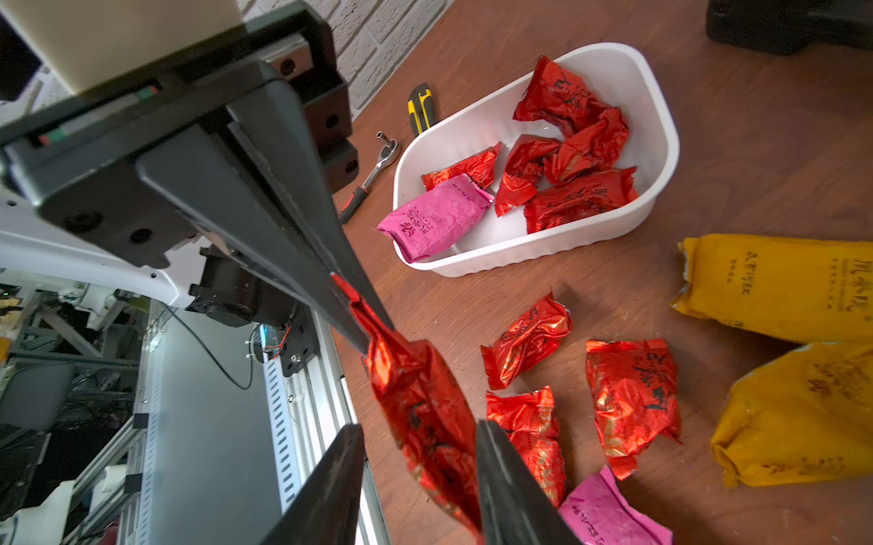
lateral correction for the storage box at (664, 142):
right
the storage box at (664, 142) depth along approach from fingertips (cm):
20
